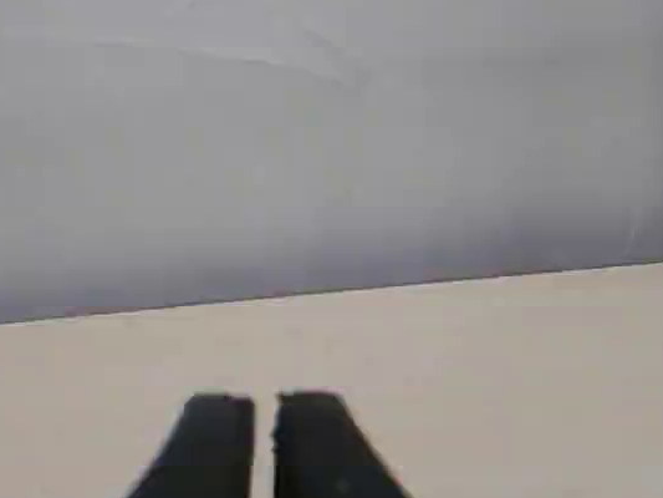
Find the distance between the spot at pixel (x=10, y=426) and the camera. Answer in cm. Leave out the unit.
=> 56.6
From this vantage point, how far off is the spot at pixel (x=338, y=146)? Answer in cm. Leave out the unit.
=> 70.2
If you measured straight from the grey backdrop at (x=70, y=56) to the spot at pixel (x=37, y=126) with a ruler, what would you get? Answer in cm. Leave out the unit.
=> 5.0
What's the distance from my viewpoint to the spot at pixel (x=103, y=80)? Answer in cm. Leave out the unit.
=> 67.7
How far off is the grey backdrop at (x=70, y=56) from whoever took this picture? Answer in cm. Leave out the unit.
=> 67.0
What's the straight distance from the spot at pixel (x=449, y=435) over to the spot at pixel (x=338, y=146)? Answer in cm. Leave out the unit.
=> 23.0
